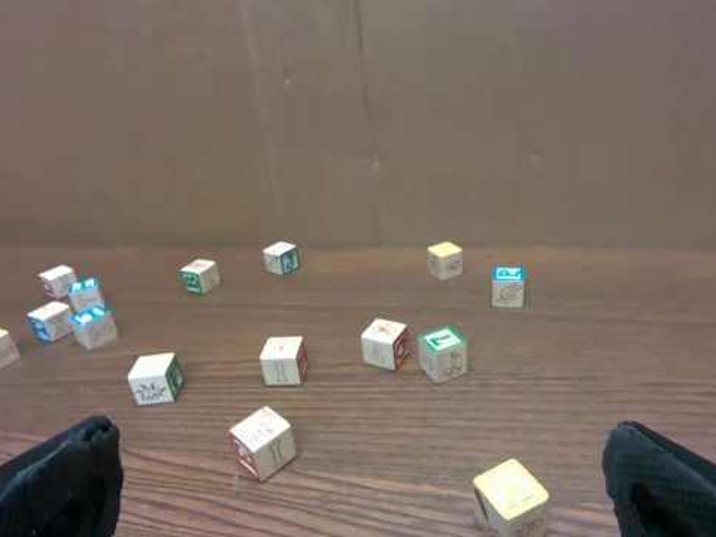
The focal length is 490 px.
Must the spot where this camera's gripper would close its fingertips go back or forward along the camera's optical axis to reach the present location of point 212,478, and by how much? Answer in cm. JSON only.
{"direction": "forward", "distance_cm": 24.0}

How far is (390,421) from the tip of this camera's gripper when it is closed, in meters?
0.281

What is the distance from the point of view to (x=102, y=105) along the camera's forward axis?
70.7 cm

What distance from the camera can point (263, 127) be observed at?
2.107 ft

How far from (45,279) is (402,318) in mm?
453

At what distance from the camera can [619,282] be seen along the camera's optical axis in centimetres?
50.4

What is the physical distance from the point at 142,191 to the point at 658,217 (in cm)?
71.6

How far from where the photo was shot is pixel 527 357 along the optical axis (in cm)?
41.2

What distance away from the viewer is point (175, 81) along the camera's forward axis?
65.1cm

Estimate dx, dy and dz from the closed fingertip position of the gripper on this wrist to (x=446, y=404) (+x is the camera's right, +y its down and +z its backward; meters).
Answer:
(0.066, 0.071, -0.276)

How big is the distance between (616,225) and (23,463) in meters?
0.623

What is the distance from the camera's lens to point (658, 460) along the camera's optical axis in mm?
76

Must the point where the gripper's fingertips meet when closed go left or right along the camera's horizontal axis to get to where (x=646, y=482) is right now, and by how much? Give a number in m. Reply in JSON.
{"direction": "right", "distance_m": 0.045}

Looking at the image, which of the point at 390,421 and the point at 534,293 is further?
the point at 534,293

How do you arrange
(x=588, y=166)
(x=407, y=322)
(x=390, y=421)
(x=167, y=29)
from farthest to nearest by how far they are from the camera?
(x=167, y=29) → (x=588, y=166) → (x=407, y=322) → (x=390, y=421)

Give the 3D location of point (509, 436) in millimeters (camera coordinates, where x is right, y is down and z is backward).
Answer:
(107, 118, -335)

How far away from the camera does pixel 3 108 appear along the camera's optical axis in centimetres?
76.8

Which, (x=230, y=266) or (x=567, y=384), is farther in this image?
(x=230, y=266)

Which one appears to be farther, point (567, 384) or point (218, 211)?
point (218, 211)

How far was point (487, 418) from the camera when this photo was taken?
0.354m

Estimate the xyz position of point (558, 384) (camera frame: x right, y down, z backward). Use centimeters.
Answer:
(15.9, 9.1, -37.6)

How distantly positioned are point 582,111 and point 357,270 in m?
0.318

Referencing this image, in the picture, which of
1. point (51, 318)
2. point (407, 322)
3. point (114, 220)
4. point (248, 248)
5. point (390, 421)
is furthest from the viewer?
point (114, 220)

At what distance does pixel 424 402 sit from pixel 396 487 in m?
0.081

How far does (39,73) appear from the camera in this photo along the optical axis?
0.716 meters

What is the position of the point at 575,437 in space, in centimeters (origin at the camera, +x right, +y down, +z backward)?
(14.9, 11.6, -32.6)

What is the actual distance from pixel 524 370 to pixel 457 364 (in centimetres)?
5.6
